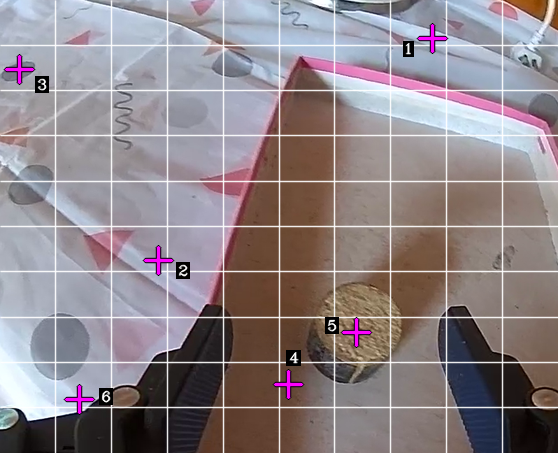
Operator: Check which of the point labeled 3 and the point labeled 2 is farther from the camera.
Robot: the point labeled 3
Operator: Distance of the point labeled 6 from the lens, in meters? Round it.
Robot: about 0.16 m
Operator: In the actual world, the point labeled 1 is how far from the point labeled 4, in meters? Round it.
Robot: about 0.31 m
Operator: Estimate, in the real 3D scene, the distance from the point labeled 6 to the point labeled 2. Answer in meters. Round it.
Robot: about 0.08 m
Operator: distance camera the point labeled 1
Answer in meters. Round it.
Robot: about 0.33 m
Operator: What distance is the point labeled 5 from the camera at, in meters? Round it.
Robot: about 0.16 m
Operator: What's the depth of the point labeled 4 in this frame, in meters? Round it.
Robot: about 0.17 m
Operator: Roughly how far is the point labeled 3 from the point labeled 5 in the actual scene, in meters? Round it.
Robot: about 0.32 m
